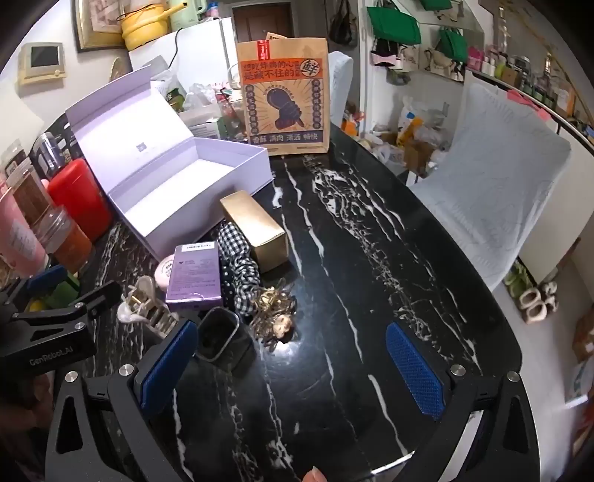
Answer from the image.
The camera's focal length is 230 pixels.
- Can you tell me whether pixel (192, 235) or pixel (449, 409) is closer to the camera?
= pixel (449, 409)
- Quick one: pixel (287, 312) or pixel (326, 156), which is farther out from the camera?
= pixel (326, 156)
- From the camera, how far is pixel (385, 139), in cm? Just the number.
= 187.8
- Checking: how far is pixel (287, 312) from pixel (430, 333), in cm? Just the number.
= 14.4
